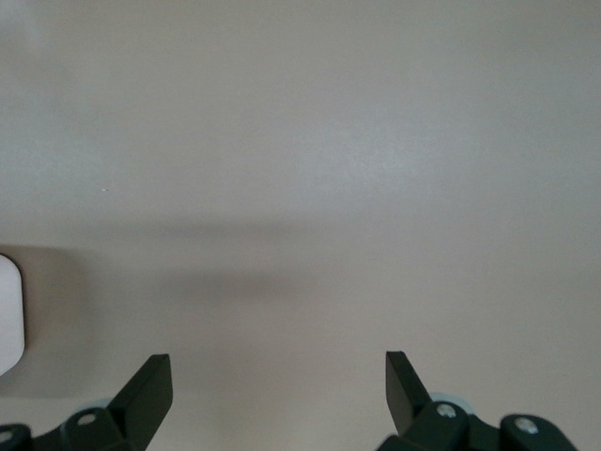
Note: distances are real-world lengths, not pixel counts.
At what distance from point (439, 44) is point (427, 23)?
0.03 m

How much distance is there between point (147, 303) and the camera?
1.914ft

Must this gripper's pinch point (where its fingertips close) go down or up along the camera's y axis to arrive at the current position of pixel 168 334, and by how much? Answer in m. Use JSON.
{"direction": "down", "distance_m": 0.116}

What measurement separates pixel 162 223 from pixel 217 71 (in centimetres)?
24.6

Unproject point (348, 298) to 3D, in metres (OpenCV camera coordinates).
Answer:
(0.073, 0.112, 0.574)

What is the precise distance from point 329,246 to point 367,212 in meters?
0.08

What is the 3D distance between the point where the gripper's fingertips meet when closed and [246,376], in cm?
47.3

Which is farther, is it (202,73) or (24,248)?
(24,248)

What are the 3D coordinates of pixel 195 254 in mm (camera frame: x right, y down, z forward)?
(-169, 43, 573)

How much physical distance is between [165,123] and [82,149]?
139 mm

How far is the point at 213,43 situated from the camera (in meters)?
0.54

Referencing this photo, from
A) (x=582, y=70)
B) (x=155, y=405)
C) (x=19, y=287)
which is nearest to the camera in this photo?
(x=155, y=405)

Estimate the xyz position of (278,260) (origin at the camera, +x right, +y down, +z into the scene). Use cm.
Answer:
(-3.8, 5.3, 57.0)

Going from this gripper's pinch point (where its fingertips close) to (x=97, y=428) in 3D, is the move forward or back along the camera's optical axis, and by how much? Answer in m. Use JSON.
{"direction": "back", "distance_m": 0.065}

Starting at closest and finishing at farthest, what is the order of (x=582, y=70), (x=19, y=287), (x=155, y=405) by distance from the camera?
(x=155, y=405), (x=582, y=70), (x=19, y=287)

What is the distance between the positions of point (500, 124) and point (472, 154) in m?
0.06

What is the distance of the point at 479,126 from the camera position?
540 millimetres

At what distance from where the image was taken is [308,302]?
1.891 ft

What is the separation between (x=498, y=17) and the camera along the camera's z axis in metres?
0.52

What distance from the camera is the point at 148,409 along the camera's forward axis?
128mm

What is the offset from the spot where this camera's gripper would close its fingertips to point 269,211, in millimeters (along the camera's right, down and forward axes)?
(-41, -83, 399)

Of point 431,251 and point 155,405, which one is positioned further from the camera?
point 431,251

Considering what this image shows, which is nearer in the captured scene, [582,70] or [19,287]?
[582,70]

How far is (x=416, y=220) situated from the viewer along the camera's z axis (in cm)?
55.7

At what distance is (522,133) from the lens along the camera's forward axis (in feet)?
1.77

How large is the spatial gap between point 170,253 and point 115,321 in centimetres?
14.8

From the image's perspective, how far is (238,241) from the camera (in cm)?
56.9
